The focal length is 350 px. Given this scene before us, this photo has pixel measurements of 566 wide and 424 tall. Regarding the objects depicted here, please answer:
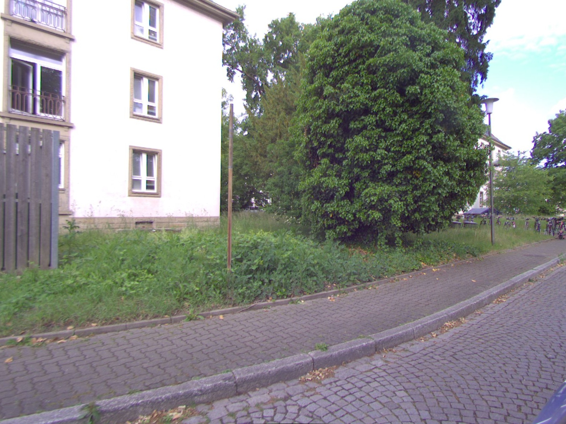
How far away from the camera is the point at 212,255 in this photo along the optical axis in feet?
18.3

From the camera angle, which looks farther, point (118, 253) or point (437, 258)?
point (437, 258)

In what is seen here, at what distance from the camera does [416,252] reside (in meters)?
9.06

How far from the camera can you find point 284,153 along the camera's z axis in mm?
13414

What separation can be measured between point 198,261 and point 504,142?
203ft

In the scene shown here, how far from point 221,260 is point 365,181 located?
4555 mm

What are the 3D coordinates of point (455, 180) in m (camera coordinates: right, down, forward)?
(4.23, -0.75, 8.46)

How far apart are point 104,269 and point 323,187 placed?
208 inches

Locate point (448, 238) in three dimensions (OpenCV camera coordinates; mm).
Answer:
(6272, 962, 13127)

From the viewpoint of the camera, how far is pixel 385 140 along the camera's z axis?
27.6ft

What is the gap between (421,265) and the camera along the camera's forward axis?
27.0 feet

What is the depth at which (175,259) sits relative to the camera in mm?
6206

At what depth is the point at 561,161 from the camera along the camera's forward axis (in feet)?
192

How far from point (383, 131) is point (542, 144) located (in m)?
61.8

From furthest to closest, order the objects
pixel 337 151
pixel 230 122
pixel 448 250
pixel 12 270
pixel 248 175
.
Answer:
pixel 248 175
pixel 448 250
pixel 337 151
pixel 12 270
pixel 230 122

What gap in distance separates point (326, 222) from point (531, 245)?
10.9m

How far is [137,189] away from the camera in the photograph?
16.8 metres

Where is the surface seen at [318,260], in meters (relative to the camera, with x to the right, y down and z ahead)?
(0.68, 0.89, 6.68)

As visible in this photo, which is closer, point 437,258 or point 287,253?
point 287,253

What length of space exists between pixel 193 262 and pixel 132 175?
477 inches

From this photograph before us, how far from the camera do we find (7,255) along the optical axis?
232 inches

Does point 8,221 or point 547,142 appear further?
point 547,142

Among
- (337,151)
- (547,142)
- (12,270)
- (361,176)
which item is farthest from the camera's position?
(547,142)
